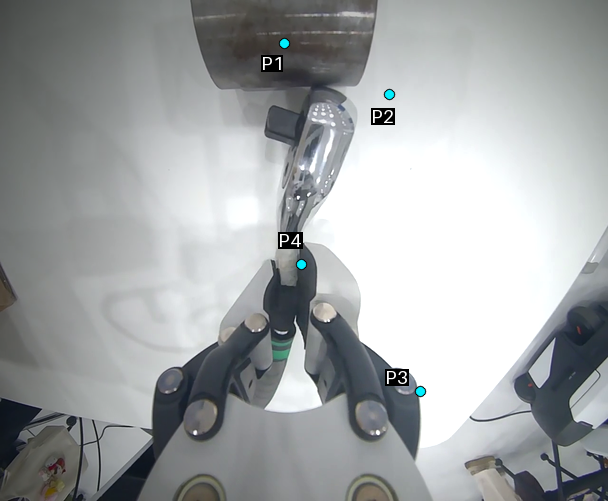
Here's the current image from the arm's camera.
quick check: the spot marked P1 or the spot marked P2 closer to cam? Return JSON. {"answer": "spot marked P1"}
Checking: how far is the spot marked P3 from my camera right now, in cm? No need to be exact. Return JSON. {"answer_cm": 20}
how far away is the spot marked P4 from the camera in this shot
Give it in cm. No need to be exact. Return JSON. {"answer_cm": 11}
